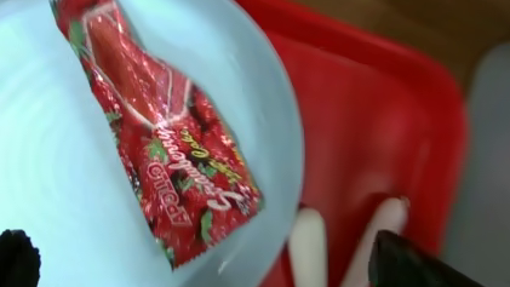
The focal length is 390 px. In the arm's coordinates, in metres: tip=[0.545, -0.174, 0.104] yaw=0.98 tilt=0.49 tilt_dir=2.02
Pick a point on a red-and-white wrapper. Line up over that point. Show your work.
Red-and-white wrapper: at (161, 136)
Spot straight below the gripper: (151, 177)
Gap right in the picture ≈ 0.004 m
Gap up in the picture ≈ 0.019 m
Picture right, in the arm's axes = (cos(yaw), sin(yaw)) = (cos(0.98), sin(0.98)) = (0.557, 0.830)
Picture up, in the arm's axes = (-sin(yaw), cos(yaw)) = (-0.830, 0.557)
Move = gap right × picture right + gap up × picture up = 0.004 × (0.557, 0.830) + 0.019 × (-0.830, 0.557) = (-0.014, 0.014) m
Target = tip + move = (0.545, -0.174) + (-0.014, 0.014) = (0.531, -0.160) m
Length of the move = √((-0.014)² + 0.014²) = 0.01980 m
Lined up before the move (within 0.02 m)? 0.01980 < 0.02, so yes
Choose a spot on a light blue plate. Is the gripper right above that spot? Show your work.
Light blue plate: at (34, 160)
Spot straight below the gripper: (151, 177)
Gap right in the picture ≈ -0.053 m
Gap up in the picture ≈ 0.007 m
Picture right, in the arm's axes = (cos(yaw), sin(yaw)) = (cos(0.98), sin(0.98)) = (0.557, 0.830)
Picture up, in the arm's axes = (-sin(yaw), cos(yaw)) = (-0.830, 0.557)
Move = gap right × picture right + gap up × picture up = -0.053 × (0.557, 0.830) + 0.007 × (-0.830, 0.557) = (-0.035, -0.040) m
Target = tip + move = (0.545, -0.174) + (-0.035, -0.040) = (0.510, -0.214) m
Length of the move = √((-0.035)² + (-0.040)²) = 0.053 m
Lined up (within 0.02 m)? 0.053 ≥ 0.02, so no
